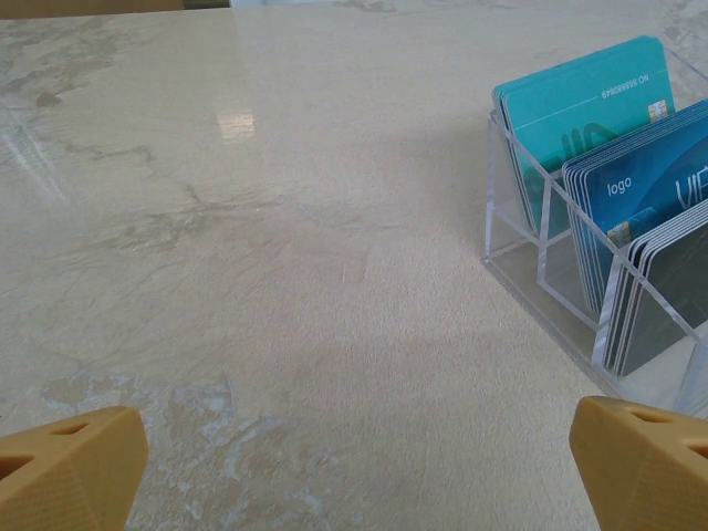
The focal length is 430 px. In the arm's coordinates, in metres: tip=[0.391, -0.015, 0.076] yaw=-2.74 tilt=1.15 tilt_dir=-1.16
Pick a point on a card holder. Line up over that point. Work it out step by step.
Card holder: pixel (667, 378)
Where the gripper would land: (354, 486)
Error right in the image ≈ 0.115 m
Error up in the image ≈ 0.035 m
Image right, in the arm's axes = (cos(yaw), sin(yaw)) = (cos(-2.74), sin(-2.74)) = (-0.920, -0.391)
Image up, in the arm's axes = (-sin(yaw), cos(yaw)) = (0.391, -0.920)
Move = error right * image right + error up * image up = 0.115 * (-0.920, -0.391) + 0.035 * (0.391, -0.920) = (-0.092, -0.077) m
New position = tip + move = (0.391, -0.015) + (-0.092, -0.077) = (0.299, -0.092) m
Distance to move = sqrt((-0.092)^2 + (-0.077)^2) = 0.120 m
Lined up before moving (within 0.02 m)? 0.120 >= 0.02, so no
